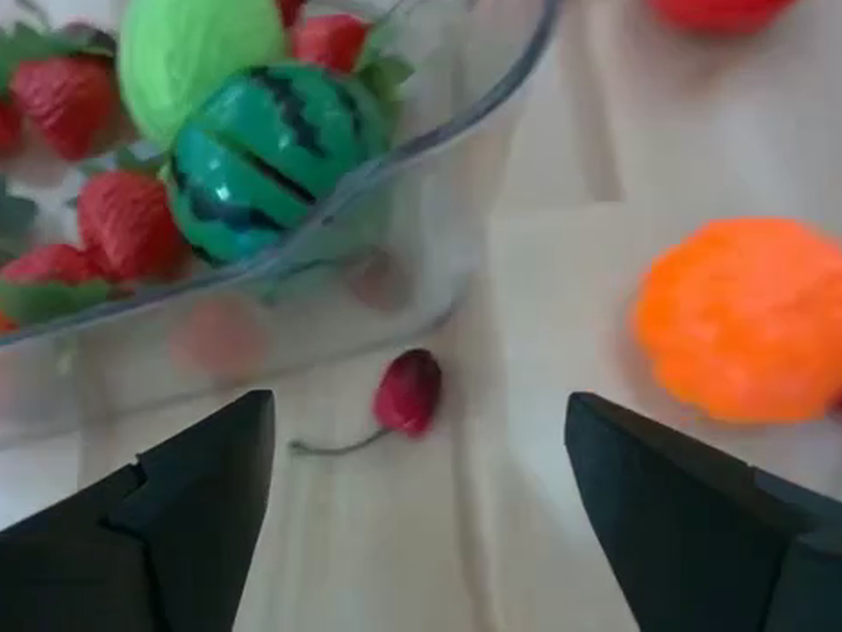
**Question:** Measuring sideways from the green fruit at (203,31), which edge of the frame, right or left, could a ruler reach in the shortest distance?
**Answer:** Left

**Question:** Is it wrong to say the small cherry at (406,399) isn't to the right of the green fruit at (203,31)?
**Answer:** Yes

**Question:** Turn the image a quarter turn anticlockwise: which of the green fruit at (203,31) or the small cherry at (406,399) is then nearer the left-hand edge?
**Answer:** The green fruit

